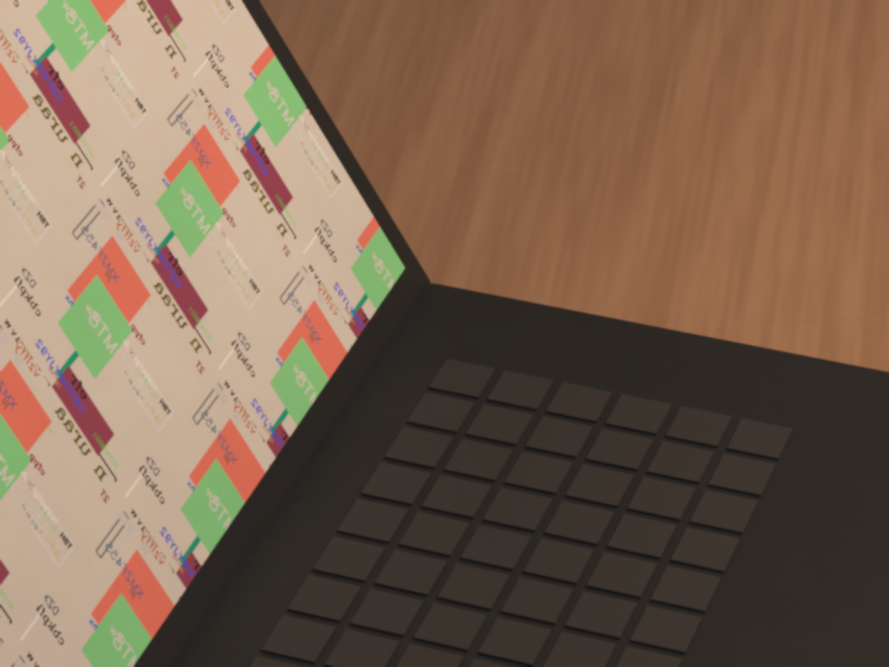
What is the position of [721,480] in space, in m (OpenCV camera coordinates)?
(0.082, 0.043, 1.007)

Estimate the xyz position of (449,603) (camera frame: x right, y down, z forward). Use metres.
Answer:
(0.001, 0.076, 0.963)

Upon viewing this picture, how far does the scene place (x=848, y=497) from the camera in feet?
3.285

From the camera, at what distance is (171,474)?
3.162 ft

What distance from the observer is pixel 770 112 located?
47.48 inches

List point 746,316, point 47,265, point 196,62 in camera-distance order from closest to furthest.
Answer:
point 47,265 → point 196,62 → point 746,316

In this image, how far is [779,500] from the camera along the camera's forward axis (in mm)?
1000

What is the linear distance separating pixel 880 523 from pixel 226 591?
0.626ft

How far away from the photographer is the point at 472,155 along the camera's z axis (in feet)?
3.886

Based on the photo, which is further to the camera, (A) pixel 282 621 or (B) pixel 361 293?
(B) pixel 361 293

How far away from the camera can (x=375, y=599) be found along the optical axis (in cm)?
96.3

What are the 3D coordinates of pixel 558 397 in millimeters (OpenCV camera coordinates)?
(35, 19, 1043)

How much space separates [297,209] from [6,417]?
6.50 inches

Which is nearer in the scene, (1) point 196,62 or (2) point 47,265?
(2) point 47,265

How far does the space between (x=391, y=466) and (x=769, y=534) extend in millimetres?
115

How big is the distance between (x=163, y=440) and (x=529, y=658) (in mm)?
121

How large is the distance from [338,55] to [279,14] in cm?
3.8

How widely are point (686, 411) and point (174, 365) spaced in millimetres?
162

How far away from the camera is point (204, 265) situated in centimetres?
100.3

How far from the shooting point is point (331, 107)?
1212 mm

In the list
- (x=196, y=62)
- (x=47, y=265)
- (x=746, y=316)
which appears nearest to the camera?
(x=47, y=265)

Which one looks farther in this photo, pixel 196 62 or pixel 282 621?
pixel 196 62

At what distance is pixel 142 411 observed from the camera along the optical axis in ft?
3.153
